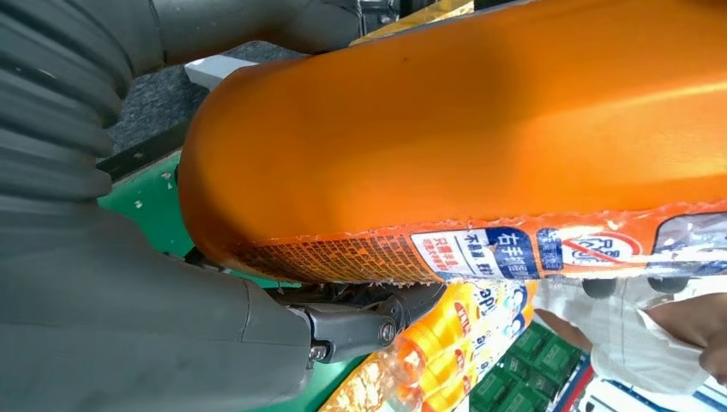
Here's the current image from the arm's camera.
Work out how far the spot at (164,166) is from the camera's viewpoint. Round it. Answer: 22 centimetres
